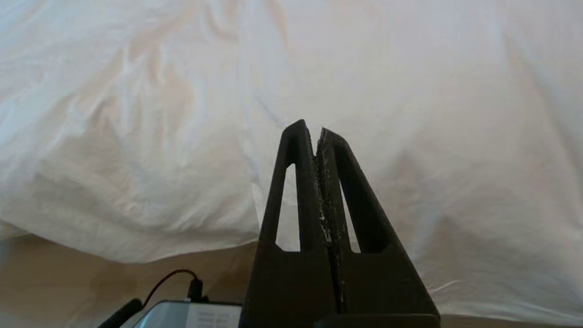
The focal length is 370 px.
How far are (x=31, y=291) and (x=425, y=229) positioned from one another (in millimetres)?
1228

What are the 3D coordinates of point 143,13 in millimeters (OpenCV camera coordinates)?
(-210, -214, 520)

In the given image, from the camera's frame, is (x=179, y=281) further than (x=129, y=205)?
Yes

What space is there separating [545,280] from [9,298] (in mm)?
1376

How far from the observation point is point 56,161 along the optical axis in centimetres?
47.1

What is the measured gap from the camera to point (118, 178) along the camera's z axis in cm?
48.3

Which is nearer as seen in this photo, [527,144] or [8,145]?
[527,144]

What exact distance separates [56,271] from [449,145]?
47.26 inches

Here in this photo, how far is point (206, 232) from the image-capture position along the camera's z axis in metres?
0.50

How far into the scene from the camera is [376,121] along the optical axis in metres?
0.33

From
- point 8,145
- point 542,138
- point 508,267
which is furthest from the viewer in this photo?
point 8,145

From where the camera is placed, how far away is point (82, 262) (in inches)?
42.89

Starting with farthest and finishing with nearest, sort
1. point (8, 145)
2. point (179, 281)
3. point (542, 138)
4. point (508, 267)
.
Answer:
point (179, 281), point (8, 145), point (508, 267), point (542, 138)

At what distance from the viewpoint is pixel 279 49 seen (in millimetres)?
387

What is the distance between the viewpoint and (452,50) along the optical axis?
30.3 centimetres

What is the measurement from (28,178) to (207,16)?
1.048 ft

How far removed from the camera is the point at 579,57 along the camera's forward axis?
27.8cm

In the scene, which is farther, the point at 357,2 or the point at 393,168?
the point at 357,2

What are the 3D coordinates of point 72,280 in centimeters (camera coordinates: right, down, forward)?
(-63.5, 33.9, 107.4)

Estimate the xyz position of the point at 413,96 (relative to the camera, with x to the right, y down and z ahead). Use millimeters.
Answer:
(104, -57, 312)

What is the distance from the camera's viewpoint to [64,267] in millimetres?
1102

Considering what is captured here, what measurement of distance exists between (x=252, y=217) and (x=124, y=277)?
2.479 ft

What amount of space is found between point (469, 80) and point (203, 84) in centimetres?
28.1
